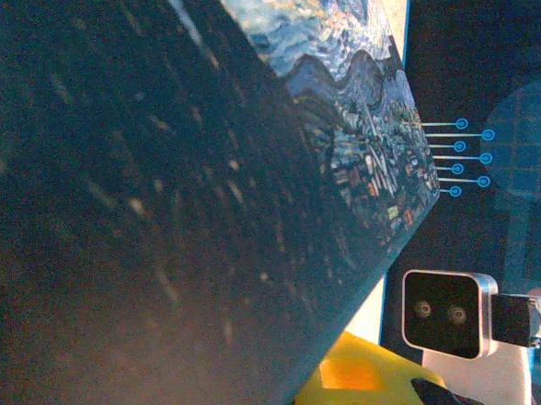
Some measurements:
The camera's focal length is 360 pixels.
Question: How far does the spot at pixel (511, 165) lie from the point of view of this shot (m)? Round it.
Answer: 0.55 m

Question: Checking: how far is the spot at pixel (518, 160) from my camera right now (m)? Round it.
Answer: 0.54 m

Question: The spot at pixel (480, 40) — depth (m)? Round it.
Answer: 0.57 m

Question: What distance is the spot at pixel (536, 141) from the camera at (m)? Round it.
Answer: 0.53 m

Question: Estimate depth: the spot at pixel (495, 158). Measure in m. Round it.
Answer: 0.56 m

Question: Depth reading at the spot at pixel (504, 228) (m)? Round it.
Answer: 0.55 m

